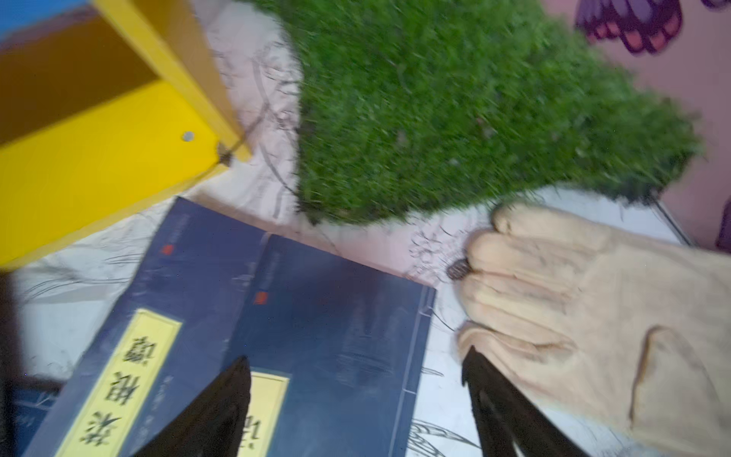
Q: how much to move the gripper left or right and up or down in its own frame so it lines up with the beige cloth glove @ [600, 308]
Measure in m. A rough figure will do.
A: Right 0.18 metres; down 0.05 metres
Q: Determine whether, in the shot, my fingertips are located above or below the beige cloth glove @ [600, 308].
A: Below
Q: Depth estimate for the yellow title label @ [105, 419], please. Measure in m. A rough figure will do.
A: 0.17 metres
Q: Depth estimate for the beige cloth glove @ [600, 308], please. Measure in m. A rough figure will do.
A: 0.19 metres
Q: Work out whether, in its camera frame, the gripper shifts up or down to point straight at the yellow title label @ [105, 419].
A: Down
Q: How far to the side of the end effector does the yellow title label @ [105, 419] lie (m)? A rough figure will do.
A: Left 0.17 metres
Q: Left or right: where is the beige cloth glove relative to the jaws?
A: Right
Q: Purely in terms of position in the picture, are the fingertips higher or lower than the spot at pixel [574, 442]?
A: Higher
